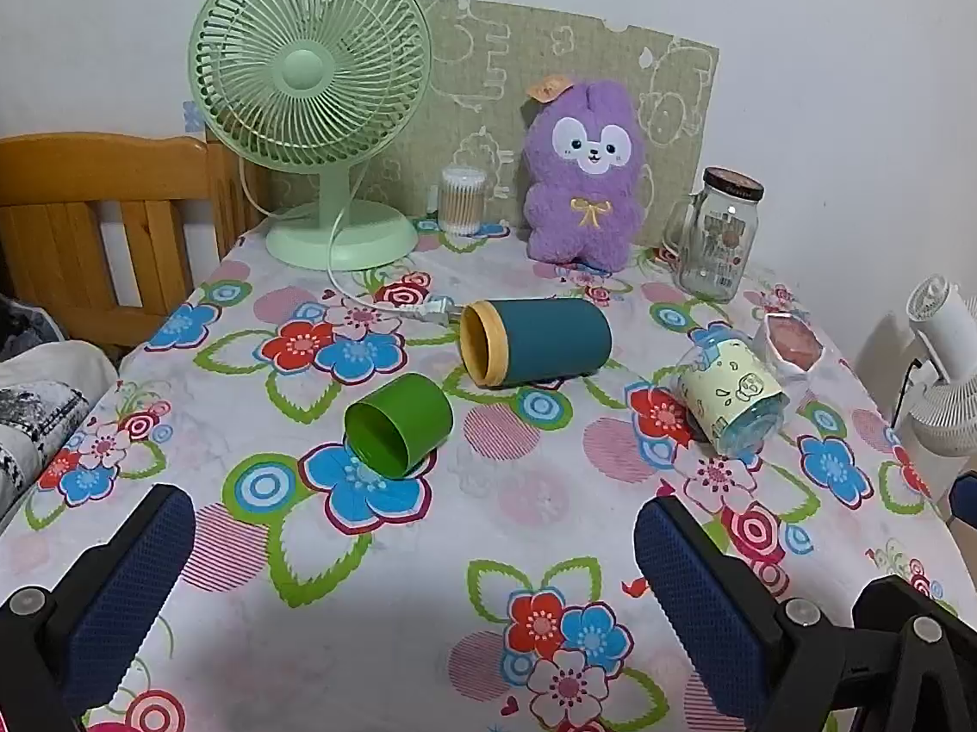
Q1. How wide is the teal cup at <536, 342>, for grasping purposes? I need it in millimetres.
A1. roughly 65mm

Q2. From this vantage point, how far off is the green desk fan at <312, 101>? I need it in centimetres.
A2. roughly 41.2cm

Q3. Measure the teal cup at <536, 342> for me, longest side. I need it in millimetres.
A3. roughly 122mm

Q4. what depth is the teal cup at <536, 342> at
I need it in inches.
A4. roughly 14.9in

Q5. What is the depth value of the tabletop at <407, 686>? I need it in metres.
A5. roughly 0.210m

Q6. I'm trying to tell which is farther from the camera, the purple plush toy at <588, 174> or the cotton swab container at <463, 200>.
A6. the cotton swab container

